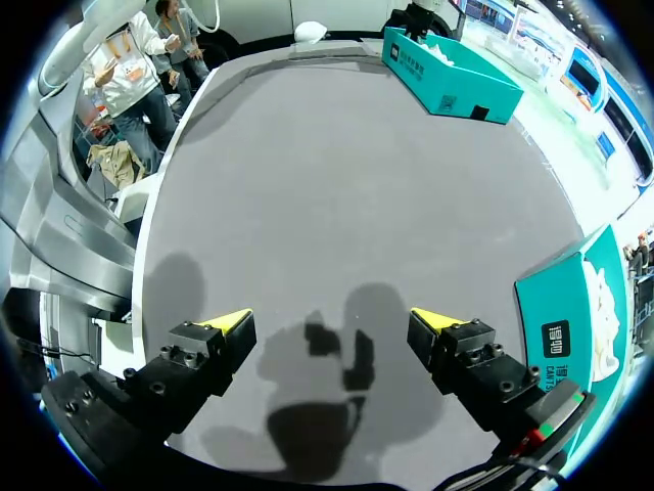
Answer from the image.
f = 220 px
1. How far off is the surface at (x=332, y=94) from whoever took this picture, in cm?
It's 44.3 cm away.
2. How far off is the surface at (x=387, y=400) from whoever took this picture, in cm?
I'd say 20.0 cm.
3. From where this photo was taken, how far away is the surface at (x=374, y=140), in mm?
Depth: 368 mm.
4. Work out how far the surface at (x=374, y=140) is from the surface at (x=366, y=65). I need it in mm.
402 mm
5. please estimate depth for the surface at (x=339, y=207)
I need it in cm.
About 31.0 cm from the camera.
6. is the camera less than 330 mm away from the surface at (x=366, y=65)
No
